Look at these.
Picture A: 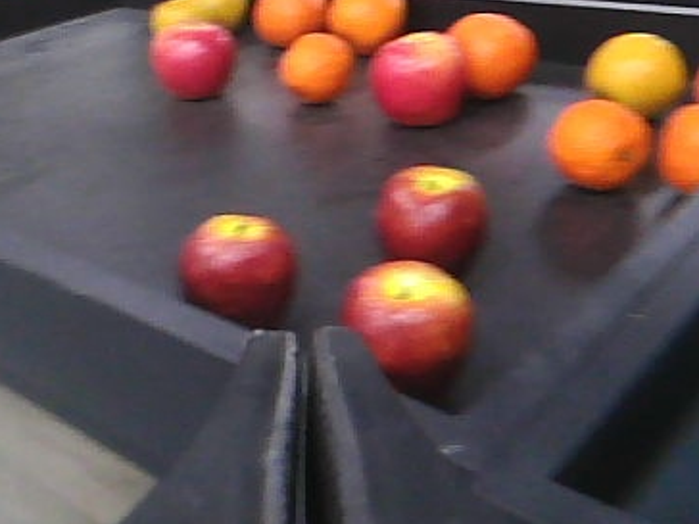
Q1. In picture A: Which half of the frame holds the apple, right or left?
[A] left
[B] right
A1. [A]

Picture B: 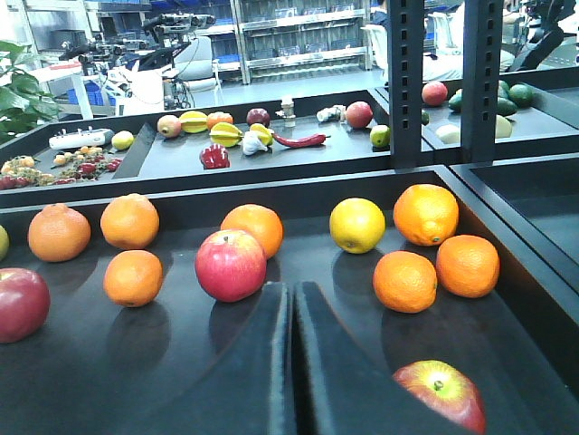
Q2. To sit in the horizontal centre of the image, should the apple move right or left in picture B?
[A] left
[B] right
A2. [A]

